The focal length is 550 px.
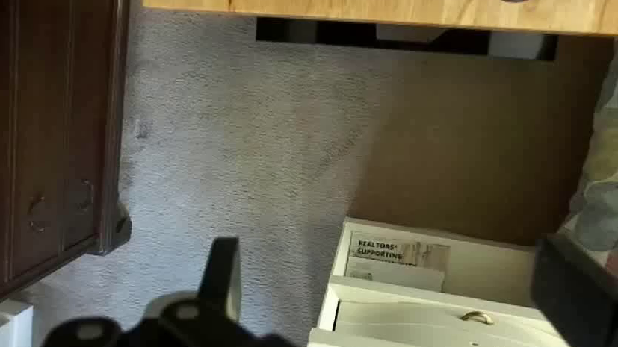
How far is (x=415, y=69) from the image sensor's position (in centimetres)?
128.4

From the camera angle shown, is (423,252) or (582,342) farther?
(423,252)

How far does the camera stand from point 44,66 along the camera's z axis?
3.297ft

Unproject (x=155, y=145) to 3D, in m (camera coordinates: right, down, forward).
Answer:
(-0.396, -0.071, 1.397)

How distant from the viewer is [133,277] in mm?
1465

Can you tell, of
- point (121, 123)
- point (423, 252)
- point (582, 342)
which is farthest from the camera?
point (121, 123)

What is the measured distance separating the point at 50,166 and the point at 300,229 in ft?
1.979

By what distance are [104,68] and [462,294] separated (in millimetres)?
945

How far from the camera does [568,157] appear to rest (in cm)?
127.2

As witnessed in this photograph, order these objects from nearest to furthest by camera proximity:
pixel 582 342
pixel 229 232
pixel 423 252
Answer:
pixel 582 342 → pixel 423 252 → pixel 229 232

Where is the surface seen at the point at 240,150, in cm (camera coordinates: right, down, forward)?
(-17.1, -5.8, 137.0)

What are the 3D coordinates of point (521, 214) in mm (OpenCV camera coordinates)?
(497, 97, 1301)

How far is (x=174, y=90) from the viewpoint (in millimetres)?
1366

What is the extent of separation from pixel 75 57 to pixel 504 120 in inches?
37.19

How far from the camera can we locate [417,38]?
4.078 feet

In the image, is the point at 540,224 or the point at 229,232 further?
the point at 229,232

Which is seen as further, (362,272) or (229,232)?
(229,232)

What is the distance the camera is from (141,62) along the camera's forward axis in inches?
53.77

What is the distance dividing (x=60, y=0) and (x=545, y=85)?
1.028m

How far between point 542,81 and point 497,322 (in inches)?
26.06

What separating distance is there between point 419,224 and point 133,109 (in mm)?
774

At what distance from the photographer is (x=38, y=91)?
0.997 meters

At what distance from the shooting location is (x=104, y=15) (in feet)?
3.869
